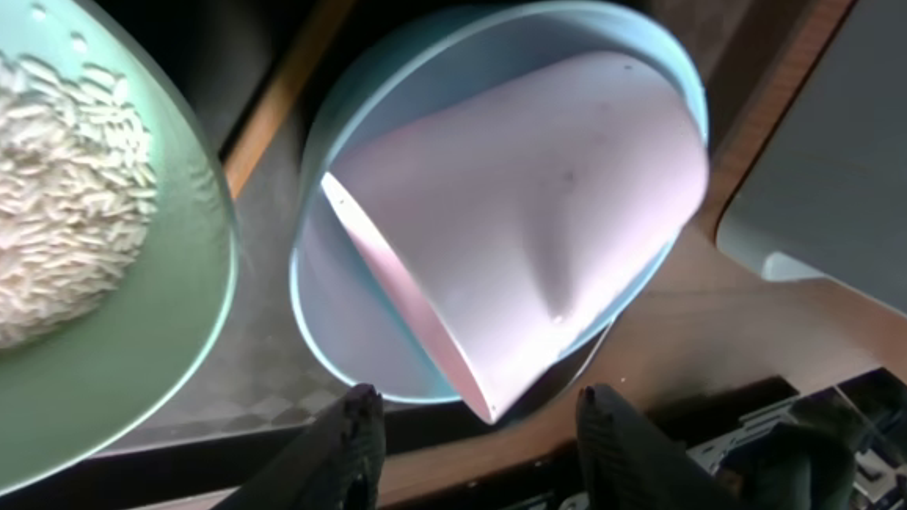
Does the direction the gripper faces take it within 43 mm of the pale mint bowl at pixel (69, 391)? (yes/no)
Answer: no
